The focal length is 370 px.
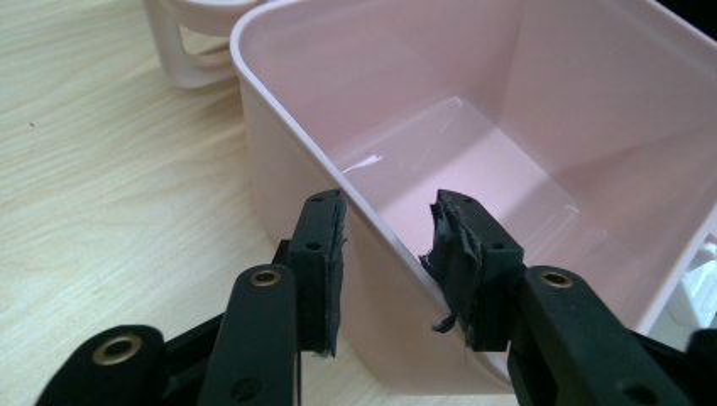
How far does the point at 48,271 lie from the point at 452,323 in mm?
215

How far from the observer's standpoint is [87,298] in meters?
0.191

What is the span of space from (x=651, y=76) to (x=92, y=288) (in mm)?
334

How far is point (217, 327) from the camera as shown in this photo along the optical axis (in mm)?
67

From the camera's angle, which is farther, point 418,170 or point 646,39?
point 418,170

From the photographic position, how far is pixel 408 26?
21.9 centimetres

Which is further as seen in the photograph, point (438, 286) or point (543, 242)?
point (543, 242)

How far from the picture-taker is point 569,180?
0.283 meters

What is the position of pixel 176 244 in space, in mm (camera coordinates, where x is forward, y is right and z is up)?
(213, -106, -24)

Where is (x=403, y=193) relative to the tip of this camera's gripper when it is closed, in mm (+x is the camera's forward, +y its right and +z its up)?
(145, 22, 14)

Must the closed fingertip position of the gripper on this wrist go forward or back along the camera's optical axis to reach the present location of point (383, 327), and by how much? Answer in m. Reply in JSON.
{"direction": "forward", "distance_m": 0.030}

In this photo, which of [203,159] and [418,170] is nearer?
[203,159]

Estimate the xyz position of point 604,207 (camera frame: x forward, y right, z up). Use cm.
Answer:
(26.8, 18.1, -0.3)

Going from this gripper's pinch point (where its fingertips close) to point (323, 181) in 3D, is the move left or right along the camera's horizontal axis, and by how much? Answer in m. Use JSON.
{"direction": "left", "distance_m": 0.020}

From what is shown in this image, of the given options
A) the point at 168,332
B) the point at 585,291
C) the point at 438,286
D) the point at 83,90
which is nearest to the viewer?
the point at 585,291

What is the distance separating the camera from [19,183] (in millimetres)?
212

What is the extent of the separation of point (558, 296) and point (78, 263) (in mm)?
231

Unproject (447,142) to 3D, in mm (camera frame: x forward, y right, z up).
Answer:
(290, 70, 48)

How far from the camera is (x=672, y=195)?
0.689 ft

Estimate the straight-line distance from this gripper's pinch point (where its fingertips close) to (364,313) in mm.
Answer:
60

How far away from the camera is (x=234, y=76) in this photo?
0.926 ft

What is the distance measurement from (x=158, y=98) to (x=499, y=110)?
261 millimetres

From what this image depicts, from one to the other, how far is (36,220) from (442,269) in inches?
9.08

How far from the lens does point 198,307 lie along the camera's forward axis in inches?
7.88

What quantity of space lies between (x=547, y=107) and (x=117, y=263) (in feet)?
0.981

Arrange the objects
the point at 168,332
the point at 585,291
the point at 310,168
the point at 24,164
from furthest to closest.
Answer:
the point at 24,164, the point at 168,332, the point at 310,168, the point at 585,291

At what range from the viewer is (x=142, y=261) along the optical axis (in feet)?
0.673
